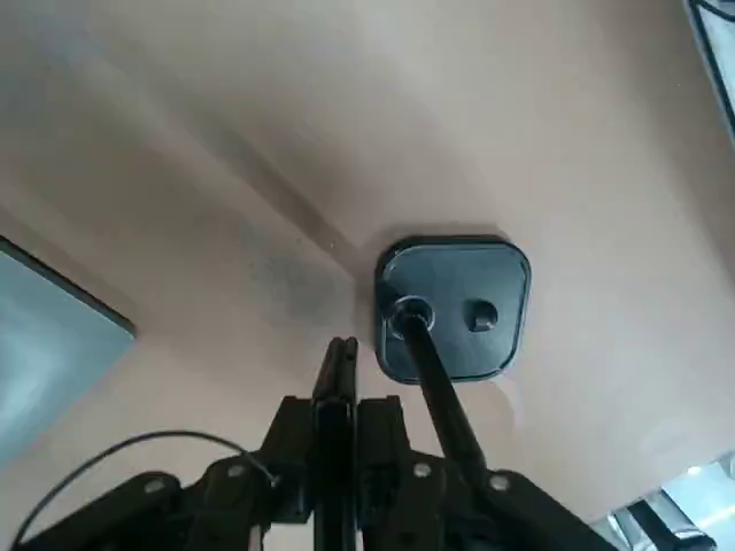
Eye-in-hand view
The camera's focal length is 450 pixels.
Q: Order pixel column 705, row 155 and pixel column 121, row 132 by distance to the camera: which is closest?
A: Pixel column 121, row 132.
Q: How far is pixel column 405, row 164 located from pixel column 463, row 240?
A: 7.1 centimeters.
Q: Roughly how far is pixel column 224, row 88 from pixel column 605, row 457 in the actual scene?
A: 52.1 centimeters.
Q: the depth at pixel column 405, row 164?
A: 30.9 centimeters.
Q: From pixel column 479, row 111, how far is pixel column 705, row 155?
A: 18.2 centimeters.
